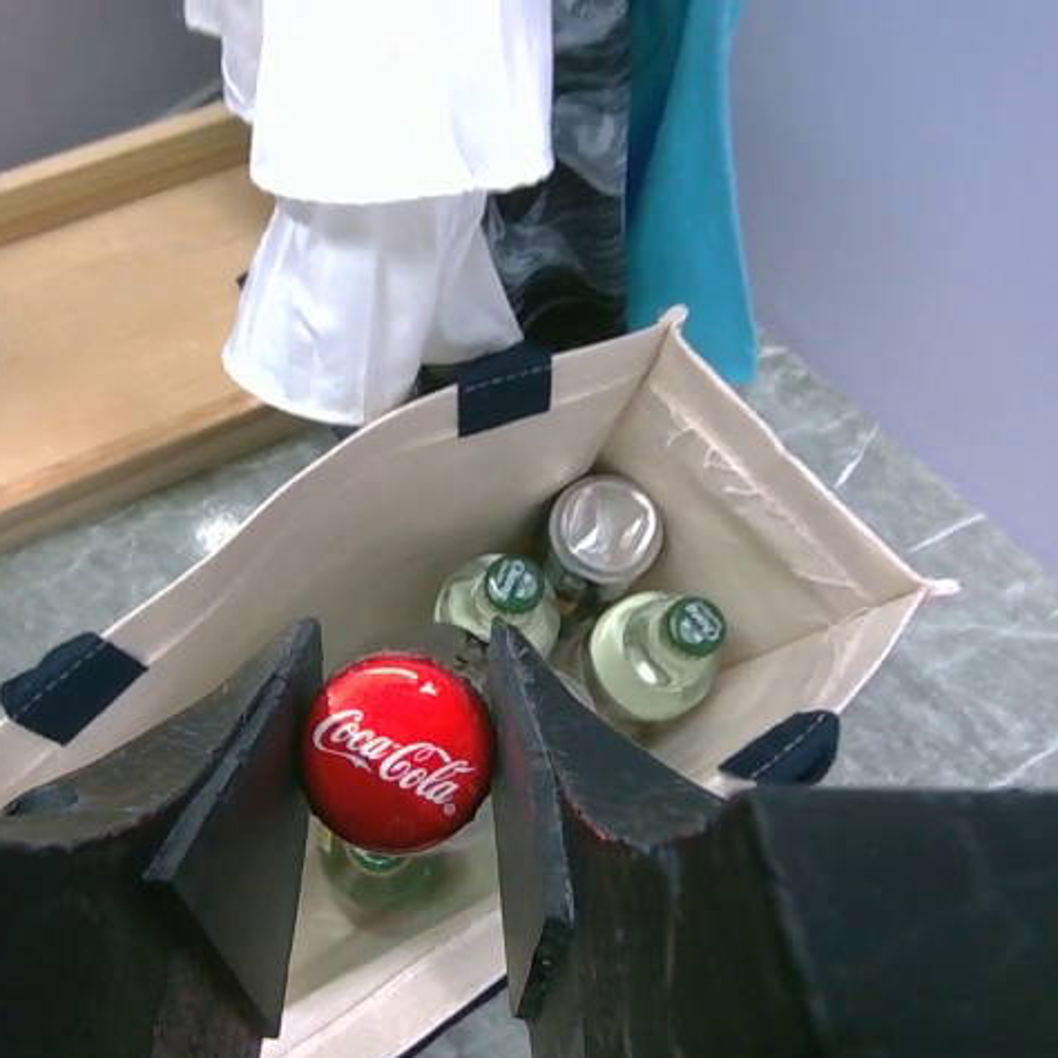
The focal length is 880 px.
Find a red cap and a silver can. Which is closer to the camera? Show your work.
Red cap: at (400, 746), depth ≈ 11.5 cm
Silver can: at (603, 523), depth ≈ 42.4 cm
Compare the depths: 11.5 < 42.4
Answer: red cap
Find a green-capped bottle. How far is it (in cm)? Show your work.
Location: (652, 648)
Endpoints: (587, 643), (718, 669)
Apparent size = √((718 − 587)² + (669 − 643)²) = 134 px
Real size ≈ 6.7 cm
Depth = focal length × real size ÷ apparent size = 880 × 6.7 ÷ 134 = 44.0 cm
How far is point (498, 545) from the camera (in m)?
0.47
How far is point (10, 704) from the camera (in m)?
0.28
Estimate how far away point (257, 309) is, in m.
0.33
